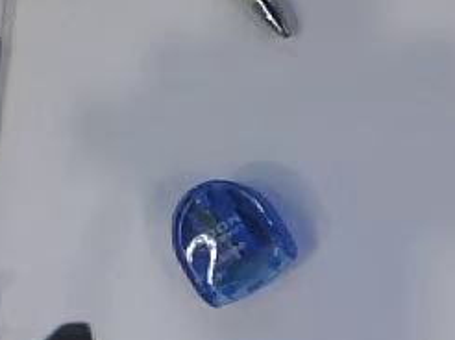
Please work out how wide the blue pencil sharpener is.
3.6 centimeters.
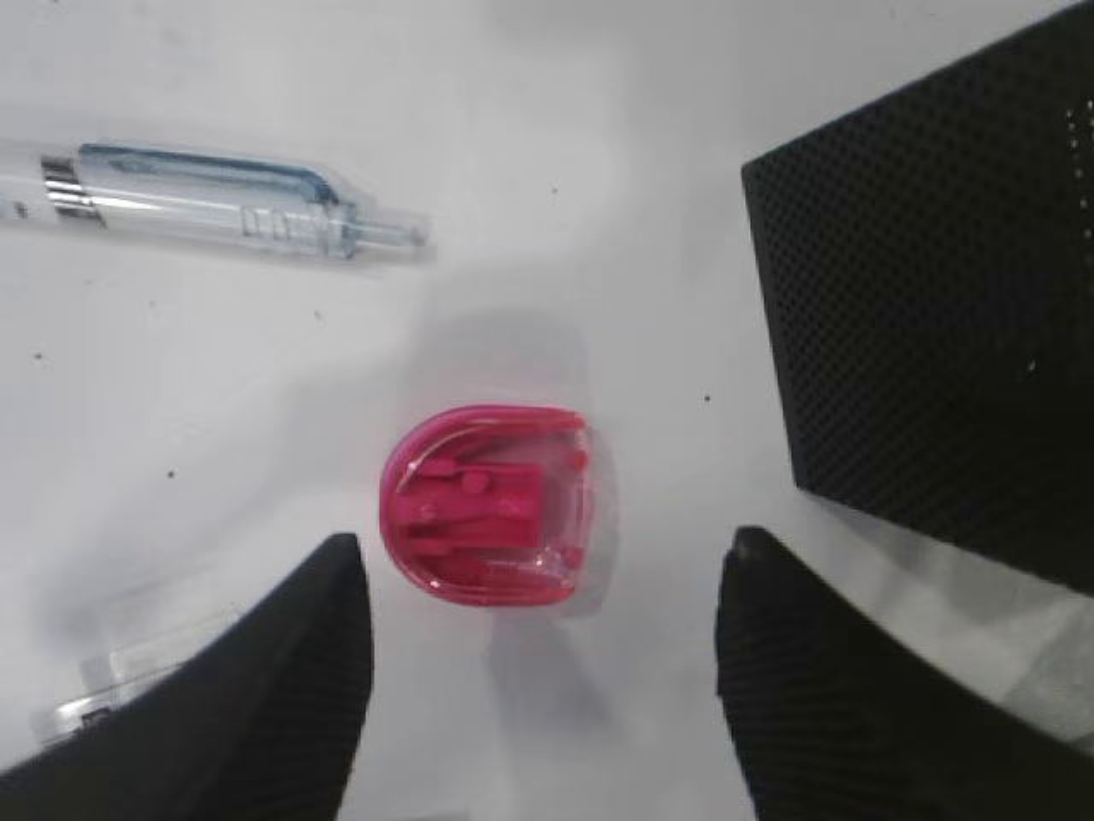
Please work out how wide the pink pencil sharpener is.
4.0 centimeters.
